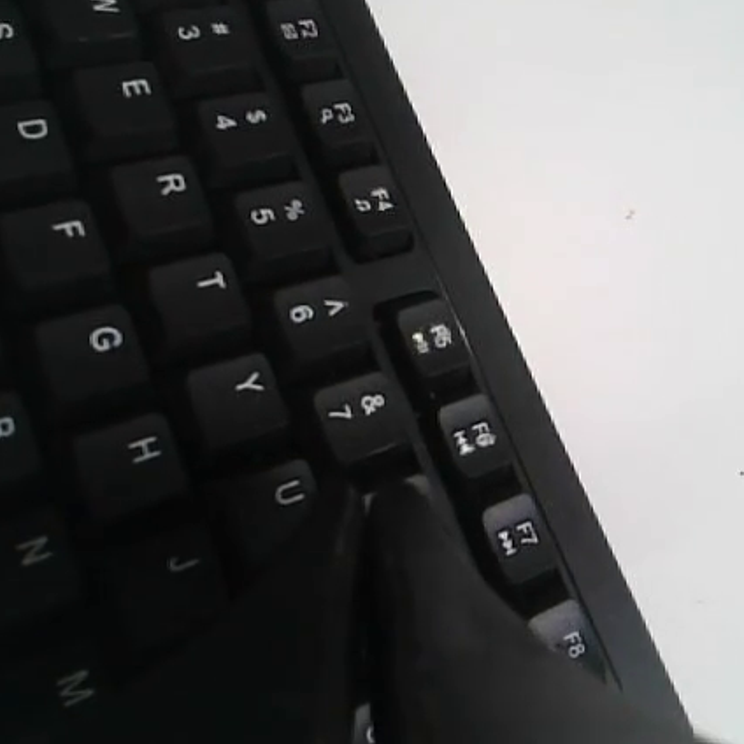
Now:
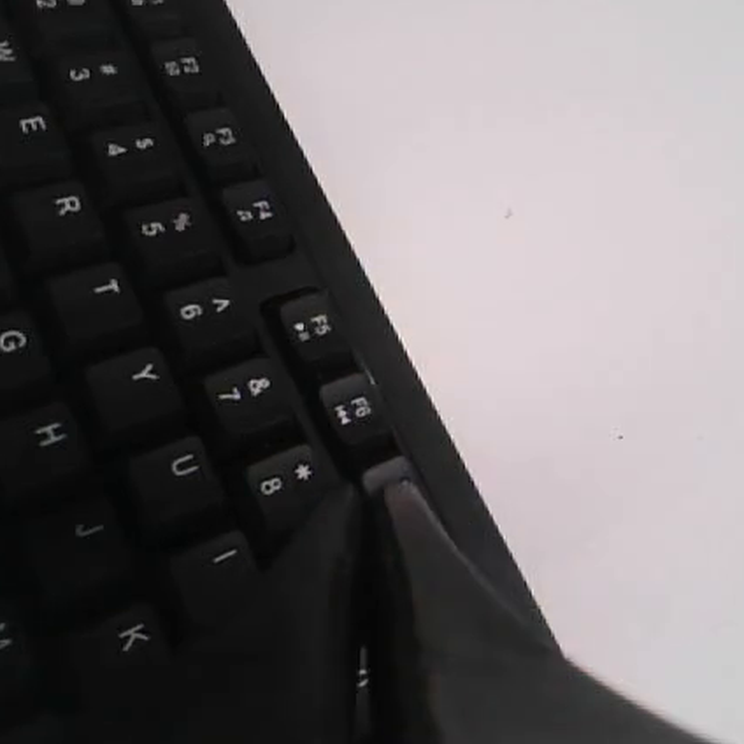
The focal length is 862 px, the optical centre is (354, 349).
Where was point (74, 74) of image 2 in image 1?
[182, 32]
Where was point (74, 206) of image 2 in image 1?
[178, 185]
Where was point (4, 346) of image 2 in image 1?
[97, 344]
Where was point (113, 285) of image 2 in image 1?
[218, 278]
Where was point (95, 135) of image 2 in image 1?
[203, 105]
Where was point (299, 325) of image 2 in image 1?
[417, 335]
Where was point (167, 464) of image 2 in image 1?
[271, 490]
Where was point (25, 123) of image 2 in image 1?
[127, 86]
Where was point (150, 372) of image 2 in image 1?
[255, 382]
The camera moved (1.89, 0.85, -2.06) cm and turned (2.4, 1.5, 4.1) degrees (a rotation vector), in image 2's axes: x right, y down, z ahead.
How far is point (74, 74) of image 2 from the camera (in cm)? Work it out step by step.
In image 1: (182, 32)
Lens distortion: small
With the camera's turn undone = (182, 32) rotated by (-2.4, -1.5, -4.1) degrees = (140, 84)
Shift in x = 140 - 74 = 66 px
Pixels from centre = 140 - 354 = -214 px
Depth = (focal length * move right - pixels from centre * move ahead) / shift = (862 * 1.89 - (-214) * (-2.06)) / 66 = (1629.18 - 440.84) / 66 = 1188.34 / 66 = 18.0 cm
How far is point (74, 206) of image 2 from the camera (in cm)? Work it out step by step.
In image 1: (178, 185)
Lens distortion: small
With the camera's turn undone = (178, 185) rotated by (-2.4, -1.5, -4.1) degrees = (146, 235)
Shift in x = 146 - 74 = 72 px
Pixels from centre = 146 - 354 = -208 px
Depth = (focal length * move right - pixels from centre * move ahead) / shift = (862 * 1.89 - (-208) * (-2.06)) / 72 = (1629.18 - 428.48) / 72 = 1200.7 / 72 = 16.7 cm
